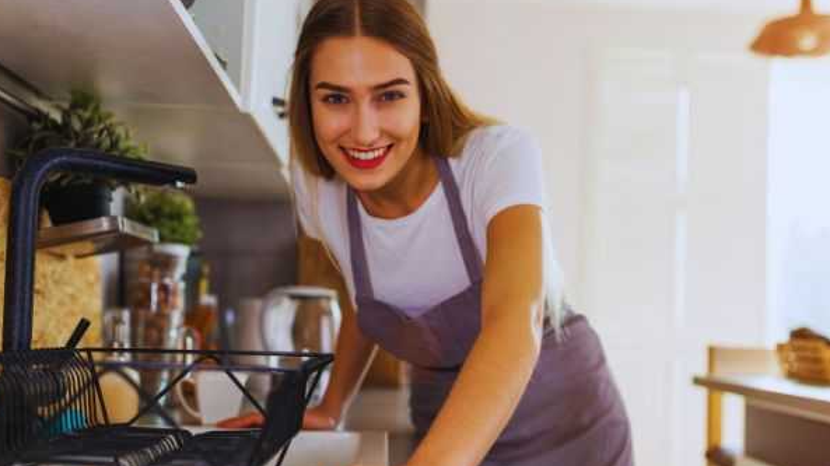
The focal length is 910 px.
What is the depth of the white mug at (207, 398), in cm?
131.3
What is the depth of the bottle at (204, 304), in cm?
218.4
